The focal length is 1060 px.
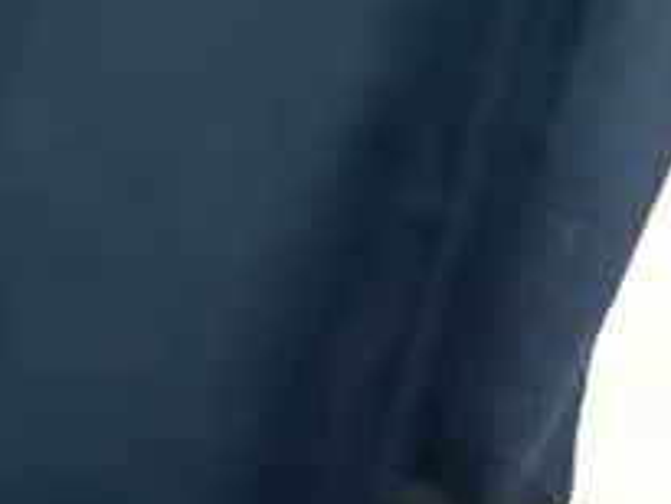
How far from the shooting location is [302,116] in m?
0.140

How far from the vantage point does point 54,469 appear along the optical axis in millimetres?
110

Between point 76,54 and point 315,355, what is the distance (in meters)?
0.044

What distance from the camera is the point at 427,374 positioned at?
0.132 m

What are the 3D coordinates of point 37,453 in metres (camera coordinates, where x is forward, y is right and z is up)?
(0.110, -0.031, -0.021)

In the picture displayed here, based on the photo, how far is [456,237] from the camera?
0.143 metres

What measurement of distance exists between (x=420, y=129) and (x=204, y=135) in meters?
0.033

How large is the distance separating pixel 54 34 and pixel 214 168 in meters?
0.023

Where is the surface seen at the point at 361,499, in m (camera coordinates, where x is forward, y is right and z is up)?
(0.123, 0.003, -0.029)

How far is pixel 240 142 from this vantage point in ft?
0.438

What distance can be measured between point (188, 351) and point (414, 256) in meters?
0.035

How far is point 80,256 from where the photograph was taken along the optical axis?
11.9 centimetres

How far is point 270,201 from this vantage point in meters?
0.133

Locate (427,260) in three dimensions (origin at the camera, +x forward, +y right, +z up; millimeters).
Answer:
(140, 12, -1)

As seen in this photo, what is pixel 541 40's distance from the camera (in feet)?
0.529

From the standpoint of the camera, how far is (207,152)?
13.1 cm

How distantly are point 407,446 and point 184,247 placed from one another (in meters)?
0.036
